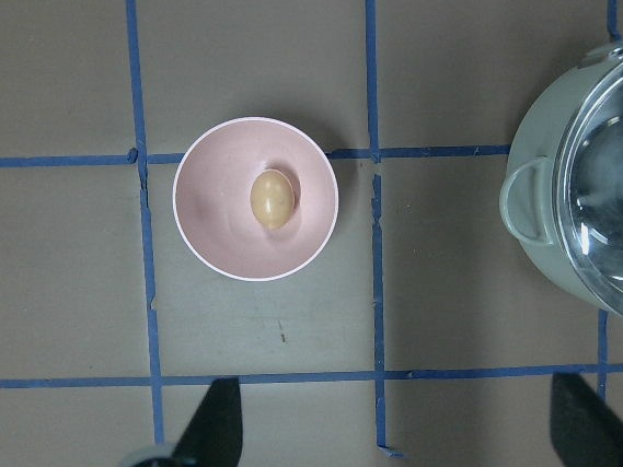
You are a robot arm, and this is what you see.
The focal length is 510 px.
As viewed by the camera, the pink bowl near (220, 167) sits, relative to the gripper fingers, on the left.
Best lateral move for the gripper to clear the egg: right.
